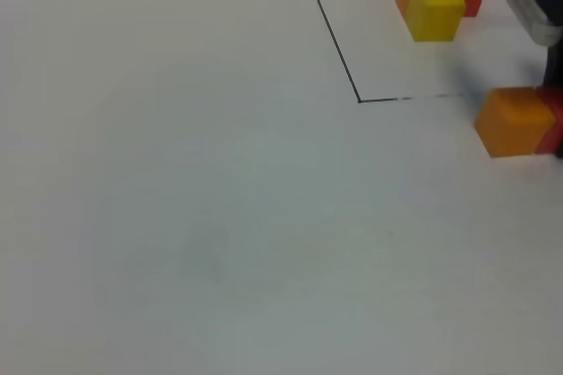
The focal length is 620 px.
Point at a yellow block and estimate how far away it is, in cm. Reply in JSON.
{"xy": [433, 19], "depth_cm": 58.7}
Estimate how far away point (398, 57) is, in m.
0.59
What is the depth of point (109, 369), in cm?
36.8
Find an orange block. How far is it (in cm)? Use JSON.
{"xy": [514, 121], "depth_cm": 48.2}
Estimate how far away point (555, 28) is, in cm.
44.0
